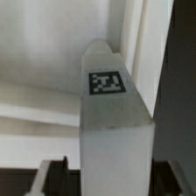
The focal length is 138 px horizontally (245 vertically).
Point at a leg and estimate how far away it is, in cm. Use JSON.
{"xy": [114, 123], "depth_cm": 5.6}
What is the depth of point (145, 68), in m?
0.116
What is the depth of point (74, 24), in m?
0.128
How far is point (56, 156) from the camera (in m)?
0.127
